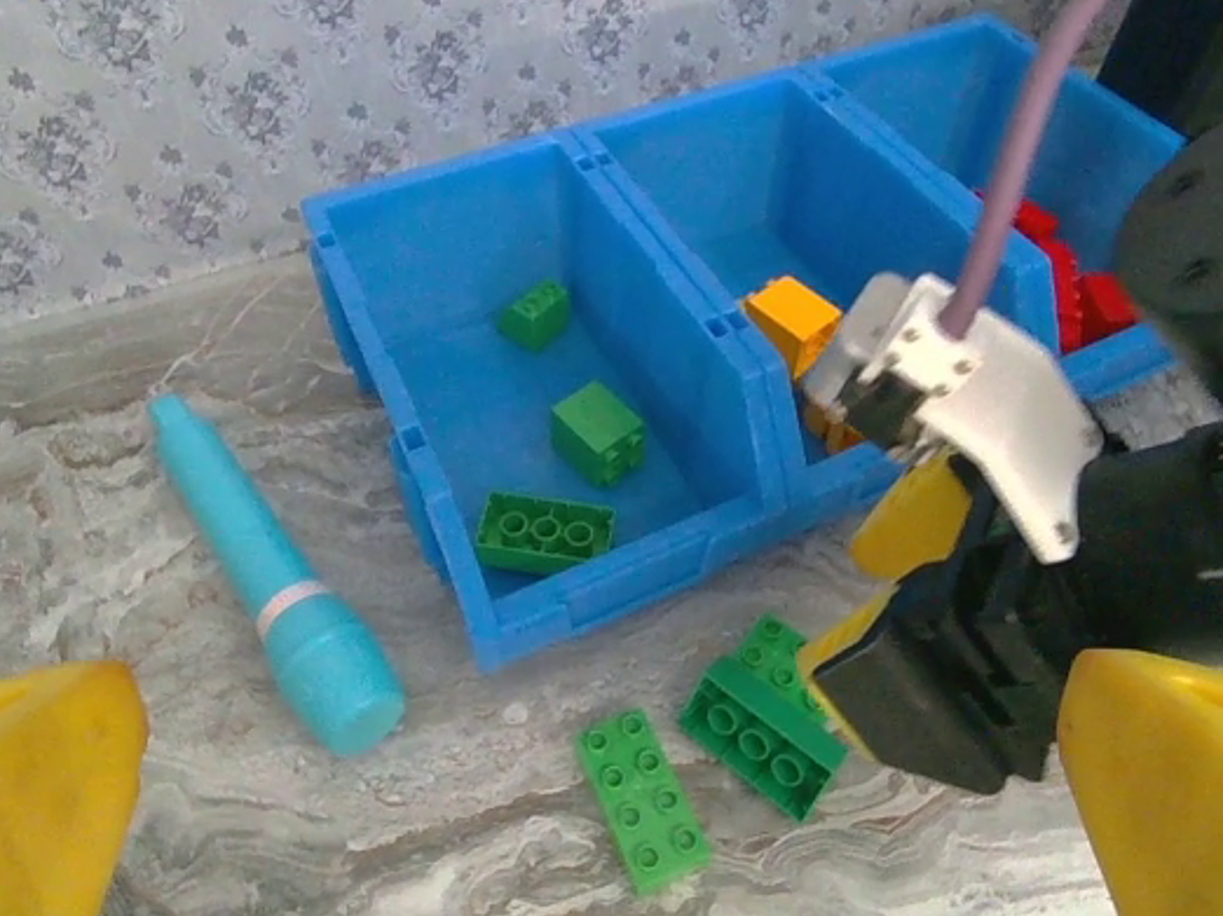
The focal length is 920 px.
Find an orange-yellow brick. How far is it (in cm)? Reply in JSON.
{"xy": [797, 319], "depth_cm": 47.7}
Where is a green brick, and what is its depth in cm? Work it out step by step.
Location: (652, 823)
Opposite edges: (606, 816), (679, 784)
Apparent size = √((679 − 606)² + (816 − 784)²) = 80 px
True size ≈ 3.2 cm
Depth = focal length × true size ÷ apparent size = 920 × 3.2 ÷ 80 = 36.8 cm
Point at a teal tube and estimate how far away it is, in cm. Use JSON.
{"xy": [333, 675], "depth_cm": 37.6}
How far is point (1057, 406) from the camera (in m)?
0.25
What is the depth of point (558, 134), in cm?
50.9
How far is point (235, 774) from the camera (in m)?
0.39
